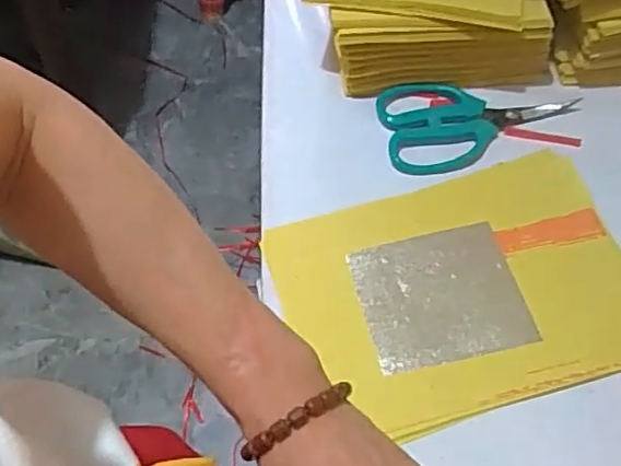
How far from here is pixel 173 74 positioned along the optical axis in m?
1.861

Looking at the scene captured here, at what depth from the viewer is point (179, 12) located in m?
2.008

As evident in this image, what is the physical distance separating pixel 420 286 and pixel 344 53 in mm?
188

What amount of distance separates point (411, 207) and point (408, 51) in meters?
0.124

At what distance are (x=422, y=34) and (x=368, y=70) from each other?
48 millimetres

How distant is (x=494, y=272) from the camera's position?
436 millimetres

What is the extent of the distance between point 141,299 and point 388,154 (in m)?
0.249

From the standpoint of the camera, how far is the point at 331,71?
552mm

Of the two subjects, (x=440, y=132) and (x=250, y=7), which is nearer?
(x=440, y=132)

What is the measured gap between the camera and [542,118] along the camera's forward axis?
0.519 metres

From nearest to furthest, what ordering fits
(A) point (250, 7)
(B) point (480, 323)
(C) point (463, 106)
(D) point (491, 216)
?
1. (B) point (480, 323)
2. (D) point (491, 216)
3. (C) point (463, 106)
4. (A) point (250, 7)

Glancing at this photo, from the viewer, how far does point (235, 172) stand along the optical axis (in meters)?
1.669

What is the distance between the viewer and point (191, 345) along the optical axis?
1.014ft

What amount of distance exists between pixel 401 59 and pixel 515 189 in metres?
0.131

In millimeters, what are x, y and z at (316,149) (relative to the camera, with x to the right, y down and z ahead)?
(5, -64, 504)

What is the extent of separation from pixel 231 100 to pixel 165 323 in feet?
5.154

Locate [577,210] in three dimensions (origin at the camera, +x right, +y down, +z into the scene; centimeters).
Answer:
(18.8, -1.6, 46.4)

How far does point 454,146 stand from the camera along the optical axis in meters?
0.497

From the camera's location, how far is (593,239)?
0.452m

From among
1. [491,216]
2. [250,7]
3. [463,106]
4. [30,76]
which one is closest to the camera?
[30,76]

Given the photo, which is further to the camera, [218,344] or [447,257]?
[447,257]

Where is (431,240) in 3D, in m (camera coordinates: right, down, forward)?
(0.083, 0.005, 0.451)
